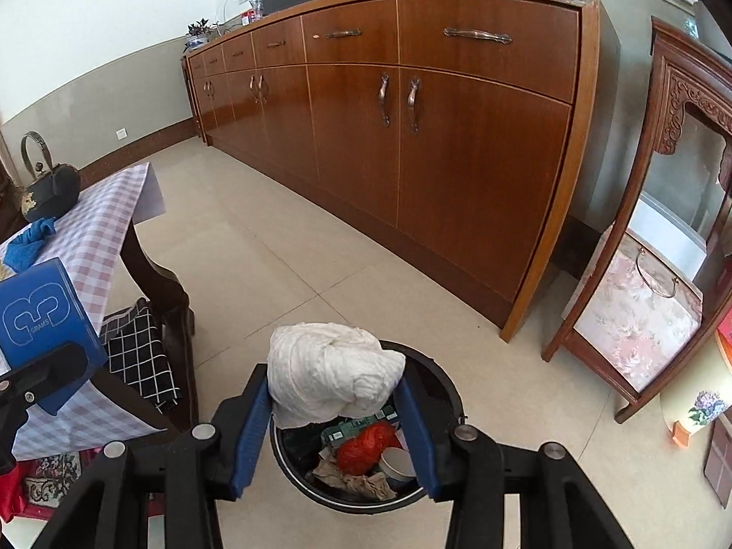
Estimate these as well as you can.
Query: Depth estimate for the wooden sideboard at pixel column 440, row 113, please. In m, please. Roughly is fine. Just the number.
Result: 0.54
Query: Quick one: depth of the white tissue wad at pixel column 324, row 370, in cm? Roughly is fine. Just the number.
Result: 10
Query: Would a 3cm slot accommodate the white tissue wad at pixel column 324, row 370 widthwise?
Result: No
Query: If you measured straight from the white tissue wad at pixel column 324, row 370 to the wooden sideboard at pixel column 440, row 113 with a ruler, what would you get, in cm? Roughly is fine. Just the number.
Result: 63
